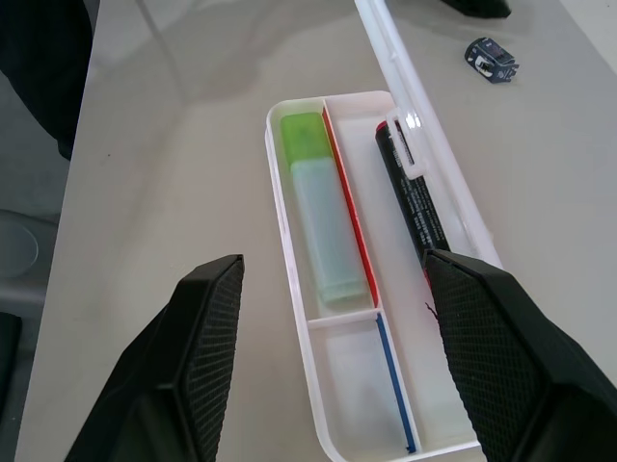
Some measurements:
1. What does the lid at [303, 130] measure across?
From the image, the width of the lid at [303, 130] is estimated at 0.028 m.
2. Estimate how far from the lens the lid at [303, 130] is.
From where the picture was taken, the lid at [303, 130] is about 0.238 m away.
